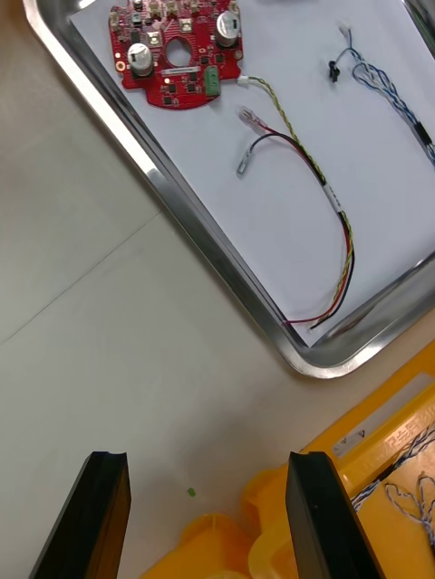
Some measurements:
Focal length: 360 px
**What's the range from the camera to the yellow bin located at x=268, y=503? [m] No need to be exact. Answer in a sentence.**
That's 0.27 m.

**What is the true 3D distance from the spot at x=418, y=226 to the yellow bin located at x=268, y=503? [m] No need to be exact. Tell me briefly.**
Estimated: 0.25 m.

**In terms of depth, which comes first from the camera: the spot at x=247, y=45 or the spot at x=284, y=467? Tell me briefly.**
Looks like the spot at x=247, y=45.

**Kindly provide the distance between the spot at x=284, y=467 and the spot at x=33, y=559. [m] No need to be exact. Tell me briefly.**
0.22 m or so.

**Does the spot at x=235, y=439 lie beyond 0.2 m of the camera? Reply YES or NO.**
YES

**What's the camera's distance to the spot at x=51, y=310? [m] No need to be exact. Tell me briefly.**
Approximately 0.27 m.

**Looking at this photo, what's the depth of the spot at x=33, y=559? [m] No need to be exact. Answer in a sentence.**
It's about 0.29 m away.

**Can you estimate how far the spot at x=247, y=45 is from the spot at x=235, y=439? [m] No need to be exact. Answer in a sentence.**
The distance is about 0.30 m.

